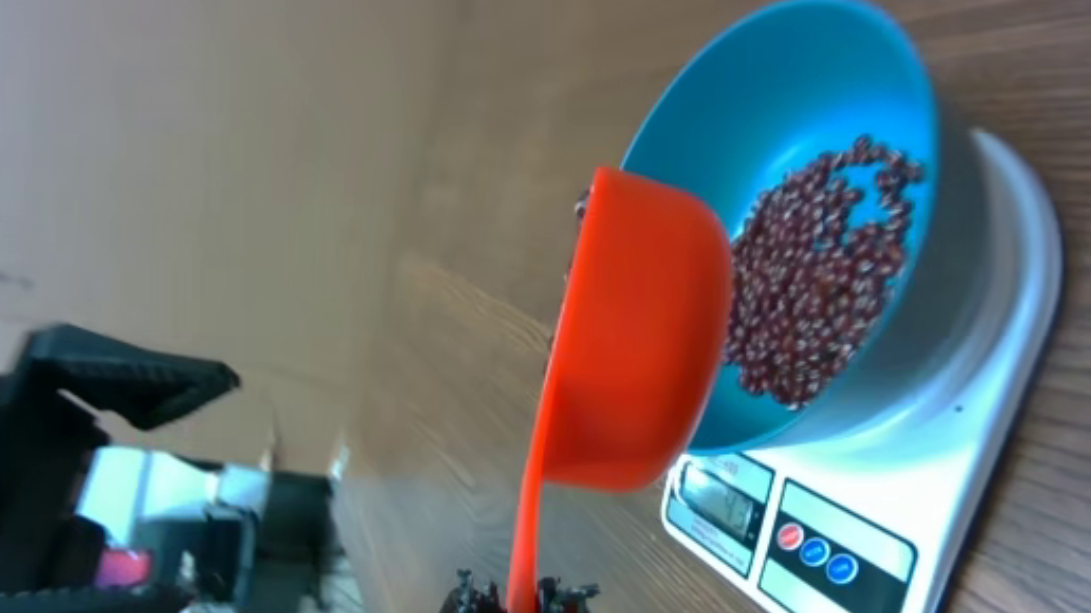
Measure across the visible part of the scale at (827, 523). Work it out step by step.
True size ≈ 18.6 cm
Edge pixels: (765, 608), (1061, 241)
Apparent size = sqrt((1061 - 765)^2 + (608 - 241)^2) = 471 px
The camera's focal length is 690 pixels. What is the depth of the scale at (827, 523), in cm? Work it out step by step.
Distance = focal length * true size / apparent size = 690 * 18.6 / 471 = 27.2 cm
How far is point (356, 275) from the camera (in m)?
1.002
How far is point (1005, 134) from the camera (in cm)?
27.0
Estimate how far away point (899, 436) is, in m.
0.258
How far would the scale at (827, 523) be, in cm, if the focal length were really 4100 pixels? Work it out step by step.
Distance = focal length * true size / apparent size = 4100 * 18.6 / 471 = 161.9 cm
